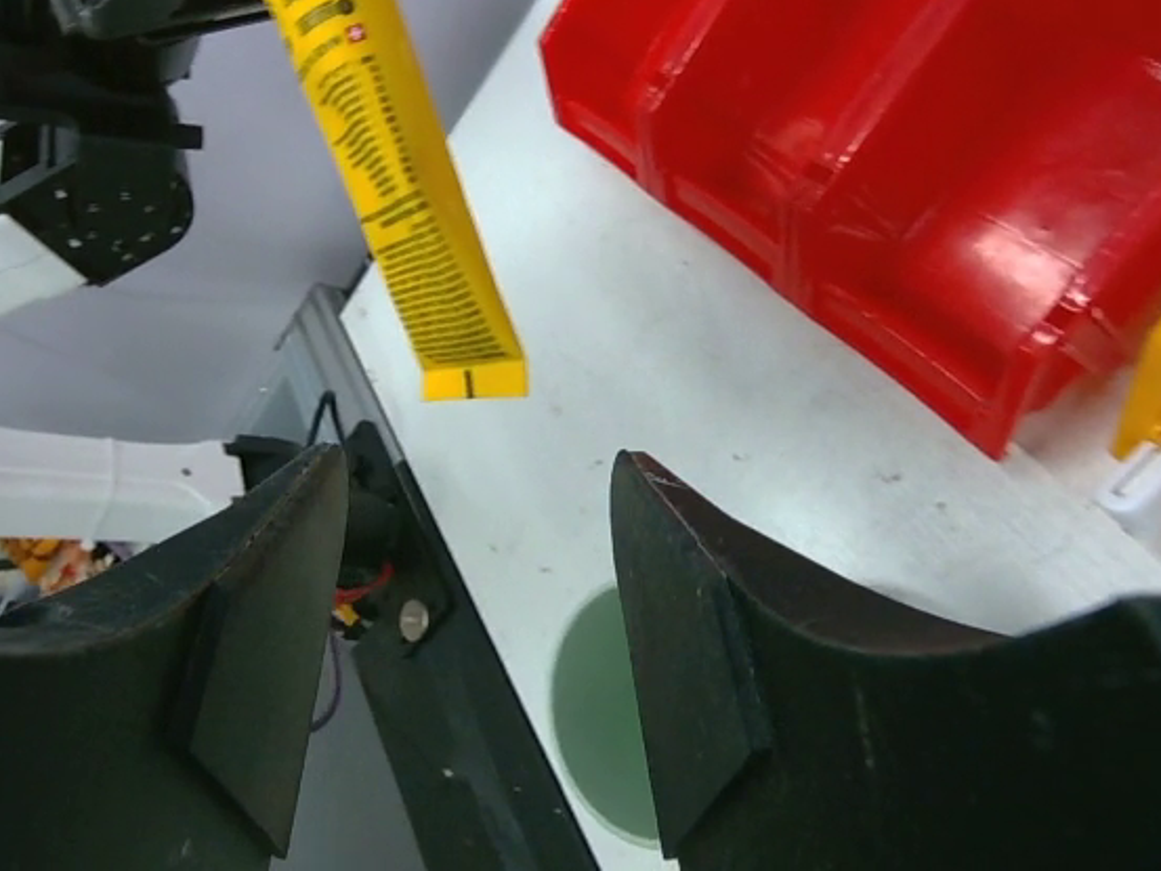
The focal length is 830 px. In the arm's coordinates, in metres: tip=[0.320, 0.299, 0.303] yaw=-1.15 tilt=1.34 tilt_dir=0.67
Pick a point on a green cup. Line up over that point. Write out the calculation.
Green cup: pixel (595, 714)
Where the gripper would land: (999, 582)
Offset right in the picture ~ -0.113 m
Offset up in the picture ~ -0.049 m
Picture right, in the arm's axes = (cos(yaw), sin(yaw)) = (cos(-1.15), sin(-1.15)) = (0.408, -0.913)
Picture up, in the arm's axes = (-sin(yaw), cos(yaw)) = (0.913, 0.408)
Move = offset right * picture right + offset up * picture up = -0.113 * (0.408, -0.913) + (-0.049) * (0.913, 0.408) = (-0.091, 0.083) m
Target = tip + move = (0.320, 0.299) + (-0.091, 0.083) = (0.229, 0.382) m
Distance to move = sqrt((-0.091)**2 + 0.083**2) = 0.123 m
Lined up already (within 0.02 m)? 0.123 >= 0.02, so no
